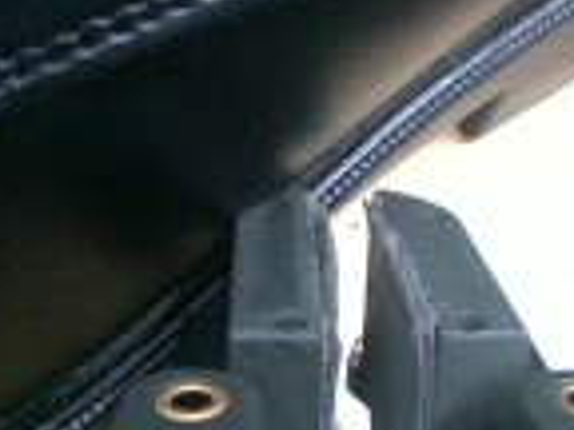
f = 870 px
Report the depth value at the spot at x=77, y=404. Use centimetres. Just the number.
9.3
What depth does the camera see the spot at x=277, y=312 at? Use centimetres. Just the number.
8.1
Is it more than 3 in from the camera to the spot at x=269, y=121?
Yep
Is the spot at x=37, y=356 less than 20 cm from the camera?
Yep
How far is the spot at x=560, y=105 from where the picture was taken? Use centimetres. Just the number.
15.6
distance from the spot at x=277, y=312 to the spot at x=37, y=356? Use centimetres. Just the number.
2.7
